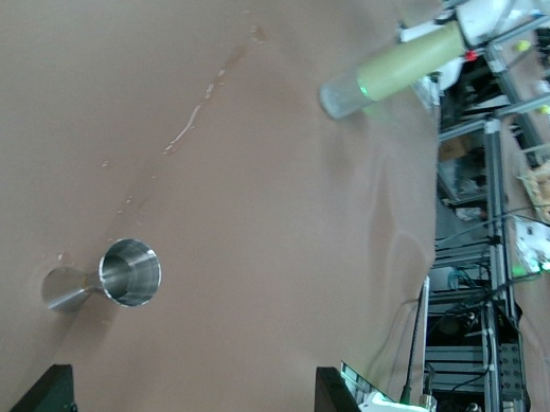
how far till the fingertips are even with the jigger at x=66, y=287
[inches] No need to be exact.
Something like 8 inches.
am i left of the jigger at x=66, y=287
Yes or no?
no
